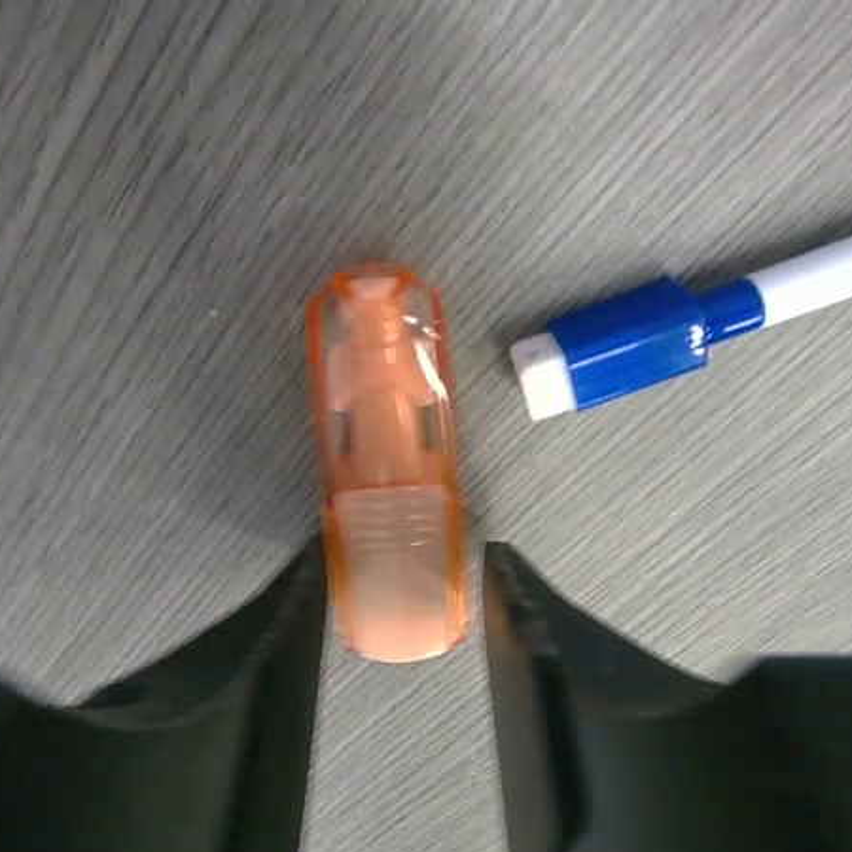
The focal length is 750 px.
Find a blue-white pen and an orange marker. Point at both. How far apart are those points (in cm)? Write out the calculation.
Blue-white pen: pixel (710, 319), depth ≈ 12.0 cm
Orange marker: pixel (383, 455), depth ≈ 12.0 cm
Gap across the image ≈ 5.7 cm
Depth gap = 12.0 - 12.0 = 0.0 cm
Straight-line distance = √(gap across the image² + depth gap²) = √(5.7² + 0.0²) = 5.7 cm
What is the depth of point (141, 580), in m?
0.15
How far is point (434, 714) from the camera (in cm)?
19.3
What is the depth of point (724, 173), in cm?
11.4
